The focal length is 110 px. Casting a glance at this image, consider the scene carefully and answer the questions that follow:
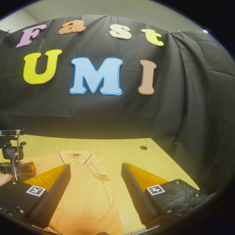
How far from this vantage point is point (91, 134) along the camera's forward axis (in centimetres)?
69.8

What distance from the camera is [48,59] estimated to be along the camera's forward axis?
48.7 centimetres

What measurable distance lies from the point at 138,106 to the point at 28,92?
0.795 meters

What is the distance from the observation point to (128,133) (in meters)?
0.775

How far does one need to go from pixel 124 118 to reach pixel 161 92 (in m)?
0.379

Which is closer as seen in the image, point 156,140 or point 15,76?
point 15,76

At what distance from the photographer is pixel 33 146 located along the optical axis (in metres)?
0.458

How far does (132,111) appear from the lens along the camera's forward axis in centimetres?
73.6

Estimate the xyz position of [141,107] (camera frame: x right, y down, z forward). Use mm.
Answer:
(177, -82, 746)

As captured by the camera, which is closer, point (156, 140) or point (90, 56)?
point (90, 56)

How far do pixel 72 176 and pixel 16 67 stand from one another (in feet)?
3.024

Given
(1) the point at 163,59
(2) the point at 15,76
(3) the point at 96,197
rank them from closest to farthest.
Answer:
1. (3) the point at 96,197
2. (2) the point at 15,76
3. (1) the point at 163,59

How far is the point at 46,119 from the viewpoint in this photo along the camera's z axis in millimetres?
586

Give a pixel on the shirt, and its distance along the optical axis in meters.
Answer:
(89, 192), 0.287 meters

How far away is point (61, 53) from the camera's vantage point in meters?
0.506

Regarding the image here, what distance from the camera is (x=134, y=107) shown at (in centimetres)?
73.1

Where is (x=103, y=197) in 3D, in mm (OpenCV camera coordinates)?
(-31, 336, 279)

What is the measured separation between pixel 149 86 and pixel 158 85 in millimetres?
87
